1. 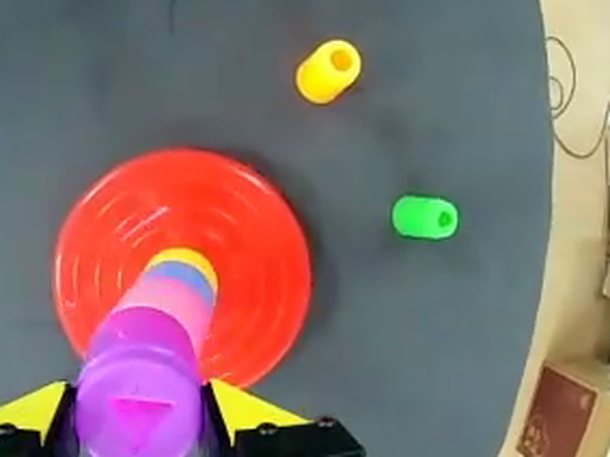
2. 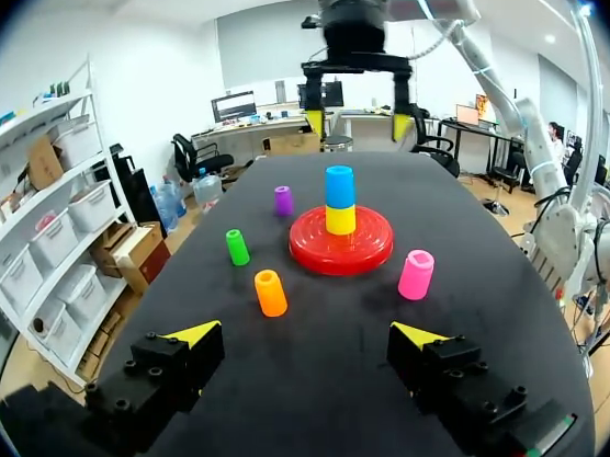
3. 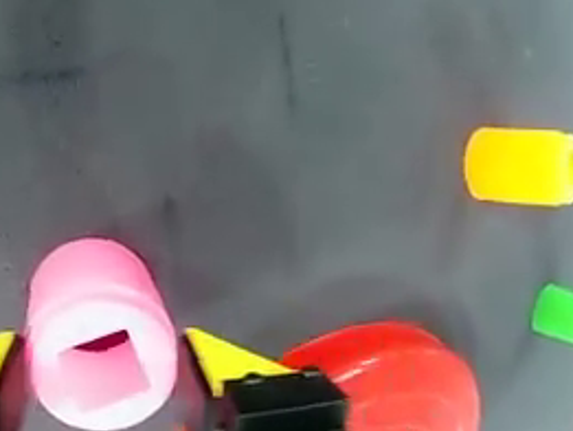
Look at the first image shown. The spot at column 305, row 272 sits 29.5 cm from the camera.
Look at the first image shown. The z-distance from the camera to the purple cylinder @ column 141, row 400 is 9.8 cm.
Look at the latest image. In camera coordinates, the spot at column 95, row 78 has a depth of 12.6 cm.
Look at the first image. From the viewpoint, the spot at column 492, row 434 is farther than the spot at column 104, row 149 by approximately 8.8 cm.
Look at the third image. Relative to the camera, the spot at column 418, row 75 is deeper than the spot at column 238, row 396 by 9.6 cm.
